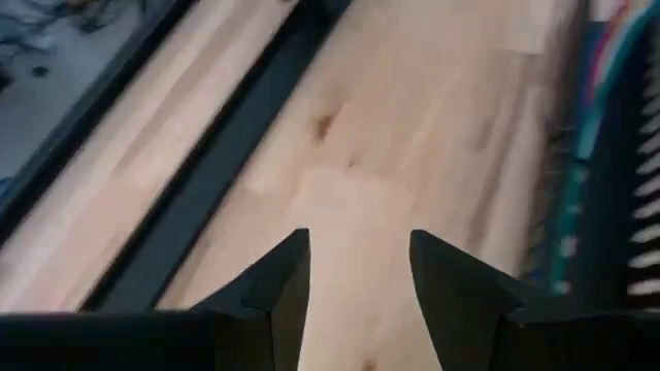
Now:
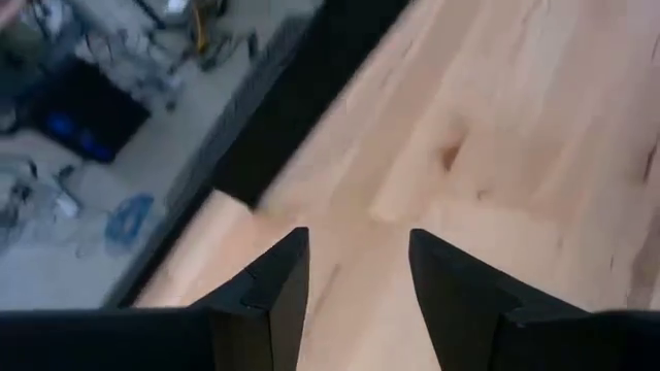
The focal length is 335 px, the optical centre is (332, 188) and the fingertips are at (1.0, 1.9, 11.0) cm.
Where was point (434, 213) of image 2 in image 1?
[307, 183]
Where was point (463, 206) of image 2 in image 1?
[335, 176]
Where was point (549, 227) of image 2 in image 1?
[407, 193]
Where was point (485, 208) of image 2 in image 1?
[354, 178]
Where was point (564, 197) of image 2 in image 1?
[421, 165]
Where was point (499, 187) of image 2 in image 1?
[367, 158]
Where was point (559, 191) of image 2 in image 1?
[417, 160]
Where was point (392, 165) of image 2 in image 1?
[269, 136]
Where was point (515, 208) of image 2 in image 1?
[380, 177]
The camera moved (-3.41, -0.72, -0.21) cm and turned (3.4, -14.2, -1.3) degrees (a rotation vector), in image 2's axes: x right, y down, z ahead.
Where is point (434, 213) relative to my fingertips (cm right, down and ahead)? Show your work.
In image 1: (307, 183)
Lens distortion: small
With the camera's turn undone = (307, 183) rotated by (-3.4, 14.2, 1.3) degrees = (391, 203)
Disparity in x = 391 - 434 = -43 px
Pixels from centre = 391 - 332 = 59 px
Depth = (focal length * move right - pixels from centre * move ahead) / disparity = (335 * (-3.41) - 59 * (-0.21)) / (-43) = (-1142.35 - (-12.39)) / (-43) = -1129.96 / (-43) = 26.3 cm
Right of the camera = (x - centre x) * depth / focal length = (434 - 332) * 26.3 / 335 = 8.0 cm
Down from the camera = (y - centre y) * depth / focal length = (213 - 188) * 26.3 / 335 = 2.0 cm
Offset = (right, down, depth) - fingertips = (8.0, 2.0, 26.3) - (1.0, 1.9, 11.0) = (7.0, 0.1, 15.3) cm
Is that point where the fingertips would close? no
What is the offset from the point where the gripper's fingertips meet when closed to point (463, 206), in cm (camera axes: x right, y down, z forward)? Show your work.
In image 1: (335, 176)
Lens distortion: small
With the camera's turn undone = (335, 176) rotated by (-3.4, 14.2, 1.3) degrees = (420, 197)
Disparity in x = 420 - 463 = -43 px
Pixels from centre = 420 - 332 = 88 px
Depth = (focal length * move right - pixels from centre * move ahead) / disparity = (335 * (-3.41) - 88 * (-0.21)) / (-43) = (-1142.35 - (-18.48)) / (-43) = -1123.87 / (-43) = 26.1 cm
Right of the camera = (x - centre x) * depth / focal length = (463 - 332) * 26.1 / 335 = 10.2 cm
Down from the camera = (y - centre y) * depth / focal length = (206 - 188) * 26.1 / 335 = 1.4 cm
Offset = (right, down, depth) - fingertips = (10.2, 1.4, 26.1) - (1.0, 1.9, 11.0) = (9.2, -0.5, 15.1) cm
Is that point where the fingertips would close? no
